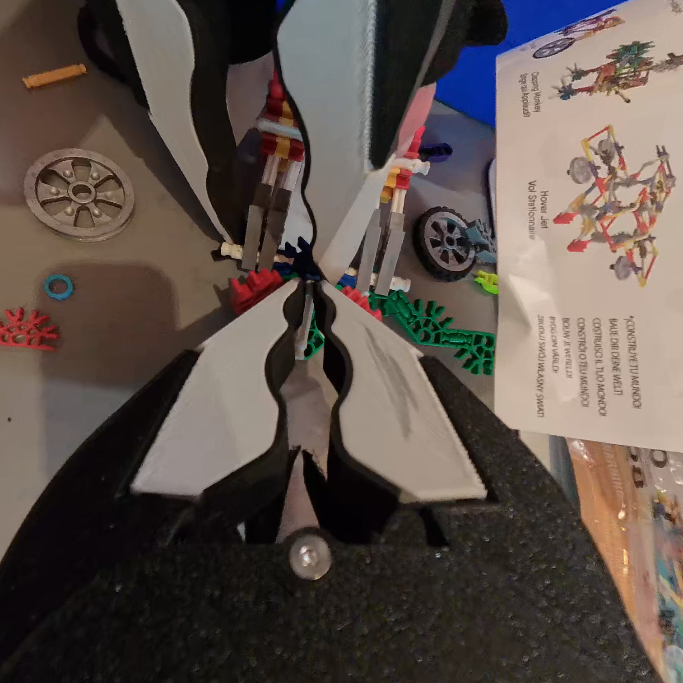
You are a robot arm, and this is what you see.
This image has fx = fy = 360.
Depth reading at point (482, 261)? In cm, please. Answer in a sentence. It's 23.7 centimeters away.
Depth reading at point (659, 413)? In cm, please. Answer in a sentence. It's 10.4 centimeters away.
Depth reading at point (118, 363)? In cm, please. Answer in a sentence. It's 13.9 centimeters away.
